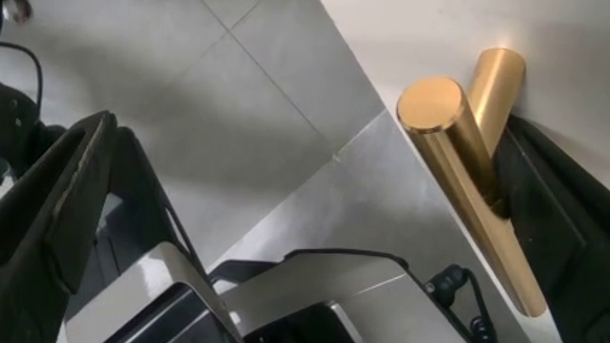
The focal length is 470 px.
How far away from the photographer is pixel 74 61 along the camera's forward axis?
0.70 metres

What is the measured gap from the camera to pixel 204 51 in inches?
31.48

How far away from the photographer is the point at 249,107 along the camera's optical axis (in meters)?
0.92

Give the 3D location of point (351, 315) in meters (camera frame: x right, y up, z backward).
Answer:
(0.067, -0.208, -0.707)

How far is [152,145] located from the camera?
86.7cm

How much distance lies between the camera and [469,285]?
2.439 feet

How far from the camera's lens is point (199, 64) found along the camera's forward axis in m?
0.81

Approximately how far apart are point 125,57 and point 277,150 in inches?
15.47

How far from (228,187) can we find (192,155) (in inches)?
4.94

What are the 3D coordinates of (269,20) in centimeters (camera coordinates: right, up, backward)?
(-6.4, 27.6, -83.3)

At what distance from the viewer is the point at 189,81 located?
32.46 inches

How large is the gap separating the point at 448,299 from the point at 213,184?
20.27 inches

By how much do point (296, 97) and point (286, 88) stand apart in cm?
3.4

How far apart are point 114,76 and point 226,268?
1.240ft

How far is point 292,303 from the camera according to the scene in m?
0.72

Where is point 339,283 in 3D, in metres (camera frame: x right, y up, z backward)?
(0.050, -0.165, -0.713)

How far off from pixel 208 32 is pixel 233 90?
5.18 inches

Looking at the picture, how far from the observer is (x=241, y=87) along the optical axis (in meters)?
0.88
